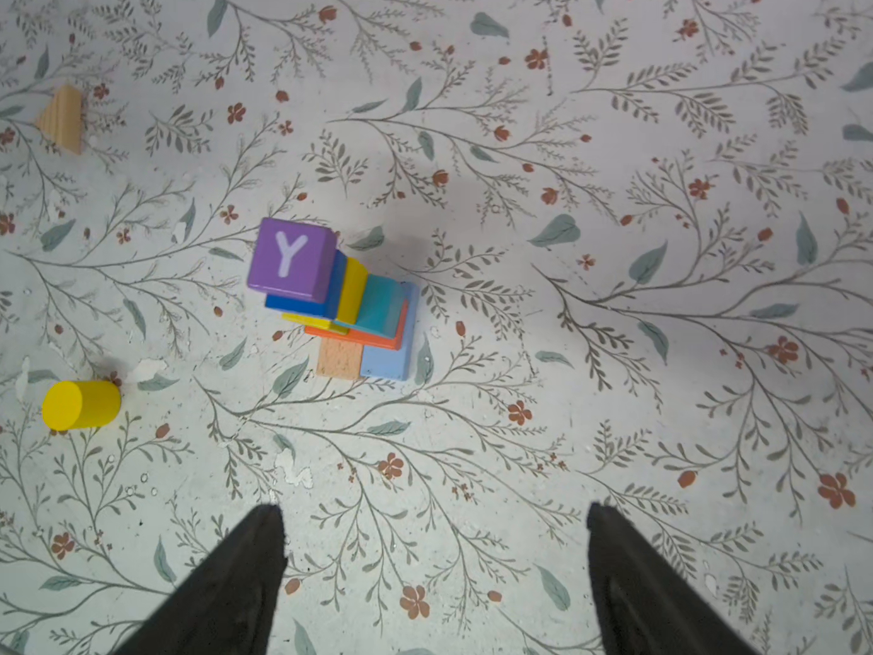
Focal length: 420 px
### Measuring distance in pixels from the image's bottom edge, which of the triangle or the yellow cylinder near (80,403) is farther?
the triangle

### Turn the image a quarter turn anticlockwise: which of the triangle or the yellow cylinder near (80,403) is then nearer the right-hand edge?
the yellow cylinder

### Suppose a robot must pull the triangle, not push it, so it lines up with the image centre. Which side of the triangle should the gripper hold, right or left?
right

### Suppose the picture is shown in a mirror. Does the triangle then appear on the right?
yes

